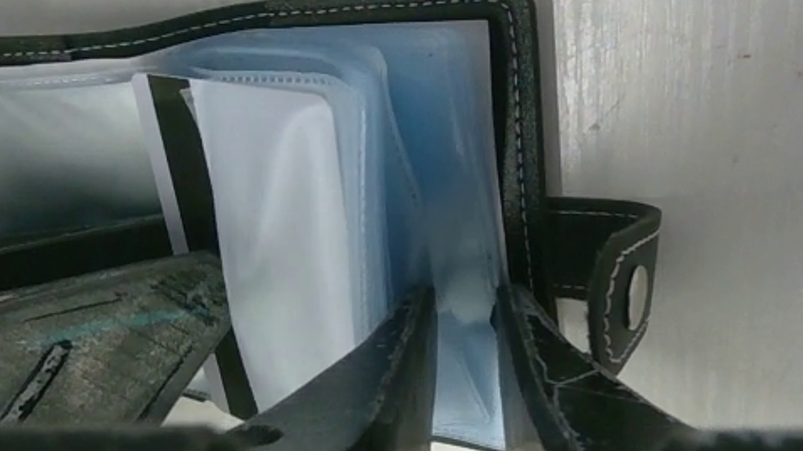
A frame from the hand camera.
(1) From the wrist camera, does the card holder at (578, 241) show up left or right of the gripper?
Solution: Right.
